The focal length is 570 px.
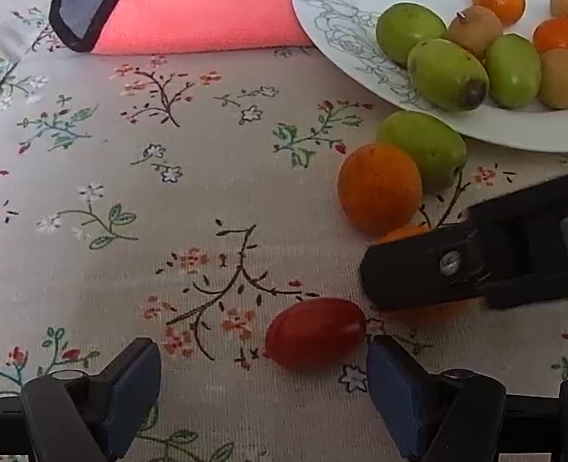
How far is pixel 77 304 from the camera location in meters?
0.185

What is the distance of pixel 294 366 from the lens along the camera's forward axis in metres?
0.168

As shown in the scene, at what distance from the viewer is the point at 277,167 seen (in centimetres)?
22.5

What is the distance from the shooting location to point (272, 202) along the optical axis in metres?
0.214

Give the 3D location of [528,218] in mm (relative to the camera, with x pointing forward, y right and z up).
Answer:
(88, 41, 2)

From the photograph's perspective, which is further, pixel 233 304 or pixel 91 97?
pixel 91 97

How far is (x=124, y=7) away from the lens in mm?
256

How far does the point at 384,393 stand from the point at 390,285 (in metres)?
0.038

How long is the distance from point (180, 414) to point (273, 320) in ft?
0.132

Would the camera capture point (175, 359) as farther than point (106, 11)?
No

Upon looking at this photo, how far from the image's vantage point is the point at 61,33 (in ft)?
0.988

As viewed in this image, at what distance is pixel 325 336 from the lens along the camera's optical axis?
164 mm

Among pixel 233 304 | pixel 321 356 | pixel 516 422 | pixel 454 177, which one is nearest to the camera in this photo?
pixel 516 422

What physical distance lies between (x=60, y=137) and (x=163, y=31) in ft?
0.243

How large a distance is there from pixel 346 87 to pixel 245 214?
0.091 m

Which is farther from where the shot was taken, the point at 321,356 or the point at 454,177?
the point at 454,177

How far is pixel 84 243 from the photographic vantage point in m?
0.201

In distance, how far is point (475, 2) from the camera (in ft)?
0.901

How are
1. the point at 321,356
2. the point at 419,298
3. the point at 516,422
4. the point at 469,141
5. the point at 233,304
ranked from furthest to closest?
the point at 469,141, the point at 233,304, the point at 321,356, the point at 419,298, the point at 516,422

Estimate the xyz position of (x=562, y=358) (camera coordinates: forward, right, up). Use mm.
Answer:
(172, 94, -43)

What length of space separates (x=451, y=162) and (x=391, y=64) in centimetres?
6.9

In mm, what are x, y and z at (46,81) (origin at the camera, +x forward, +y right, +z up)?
(272, -124, 78)

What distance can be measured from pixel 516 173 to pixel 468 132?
28 mm
